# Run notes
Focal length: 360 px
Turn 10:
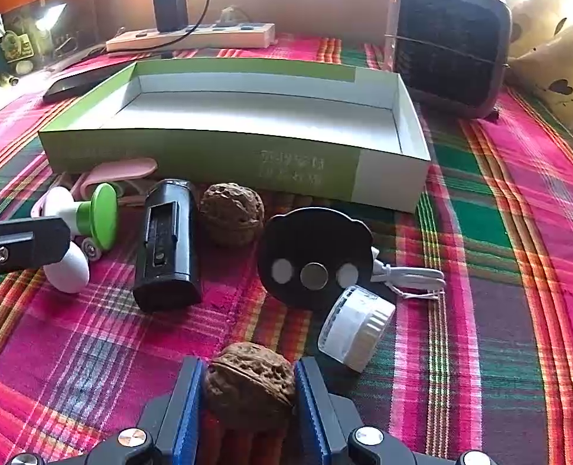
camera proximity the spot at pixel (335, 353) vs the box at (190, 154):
the spot at pixel (335, 353)
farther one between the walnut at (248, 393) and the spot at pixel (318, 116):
the spot at pixel (318, 116)
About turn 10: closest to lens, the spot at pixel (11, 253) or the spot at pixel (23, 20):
the spot at pixel (11, 253)
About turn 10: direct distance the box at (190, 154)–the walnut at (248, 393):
5.4 in
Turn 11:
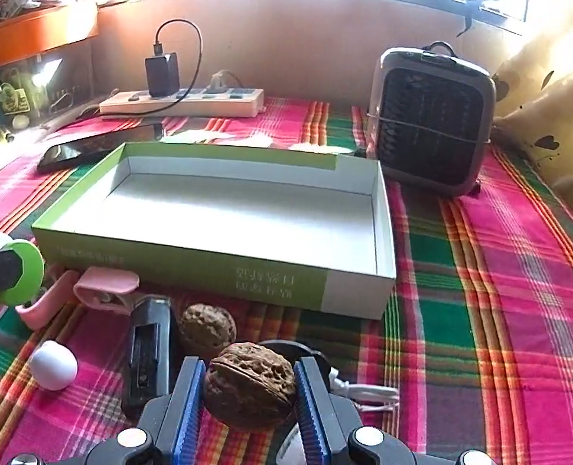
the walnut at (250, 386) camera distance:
3.8 in
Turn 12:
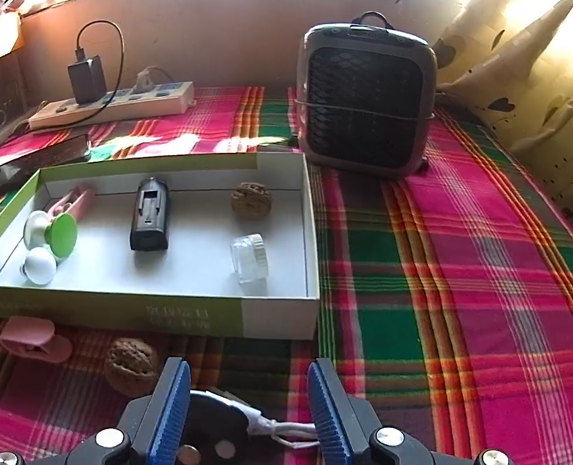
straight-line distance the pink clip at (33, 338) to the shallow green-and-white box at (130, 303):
2.4 in
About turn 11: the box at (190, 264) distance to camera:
7.9 in
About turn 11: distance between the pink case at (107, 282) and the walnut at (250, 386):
5.1 in
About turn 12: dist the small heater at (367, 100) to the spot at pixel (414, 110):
1.5 in
